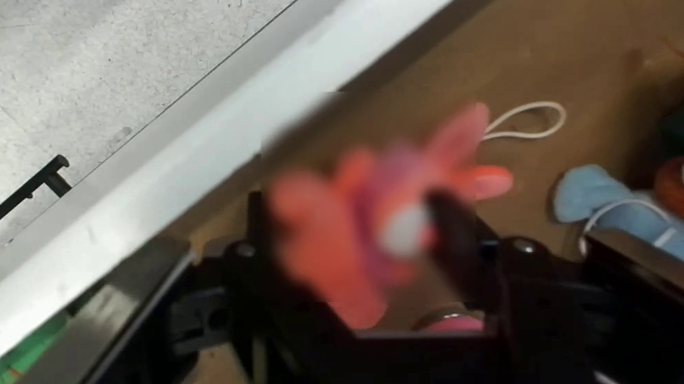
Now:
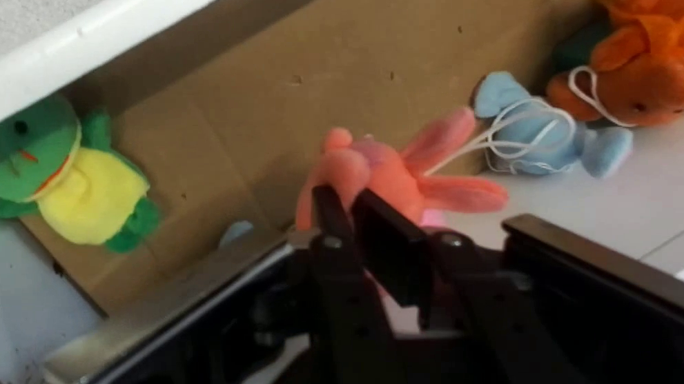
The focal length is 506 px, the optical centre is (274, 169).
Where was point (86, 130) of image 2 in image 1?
hidden
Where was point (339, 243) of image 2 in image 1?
on the gripper
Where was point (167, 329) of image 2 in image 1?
on the gripper
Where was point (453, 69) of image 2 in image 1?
[515, 173]
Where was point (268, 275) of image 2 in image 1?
on the gripper
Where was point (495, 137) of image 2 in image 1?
hidden
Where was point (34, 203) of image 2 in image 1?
out of view
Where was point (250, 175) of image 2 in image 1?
hidden
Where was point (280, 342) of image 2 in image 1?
on the gripper
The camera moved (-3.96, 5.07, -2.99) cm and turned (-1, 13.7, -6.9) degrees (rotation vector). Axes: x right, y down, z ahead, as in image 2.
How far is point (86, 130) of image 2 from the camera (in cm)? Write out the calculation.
Same point in image 1: hidden, so can't triangulate
Estimated depth ~ 17.9 cm
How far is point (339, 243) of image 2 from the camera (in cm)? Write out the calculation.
Same point in image 1: it moves with the camera, so can't triangulate
Estimated depth ~ 12.6 cm
